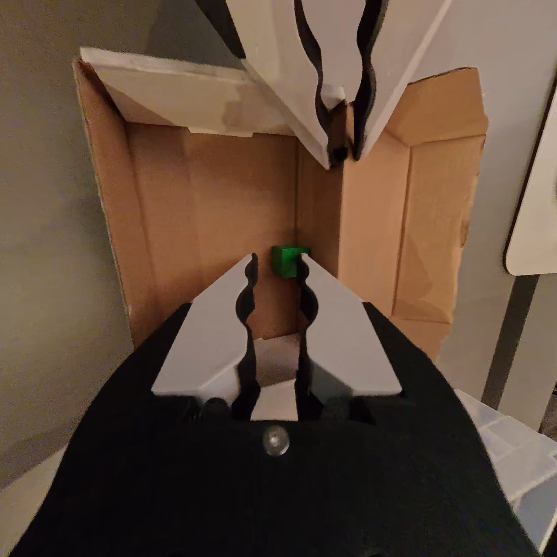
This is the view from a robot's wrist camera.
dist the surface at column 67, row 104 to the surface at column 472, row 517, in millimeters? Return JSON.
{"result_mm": 206}
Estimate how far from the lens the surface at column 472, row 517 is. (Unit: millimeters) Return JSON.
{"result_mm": 40}
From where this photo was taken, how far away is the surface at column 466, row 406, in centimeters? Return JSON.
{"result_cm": 27}
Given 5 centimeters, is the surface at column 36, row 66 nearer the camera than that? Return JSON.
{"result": false}
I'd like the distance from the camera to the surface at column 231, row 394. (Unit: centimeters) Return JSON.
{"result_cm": 7}
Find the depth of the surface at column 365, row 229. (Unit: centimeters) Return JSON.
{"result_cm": 15}
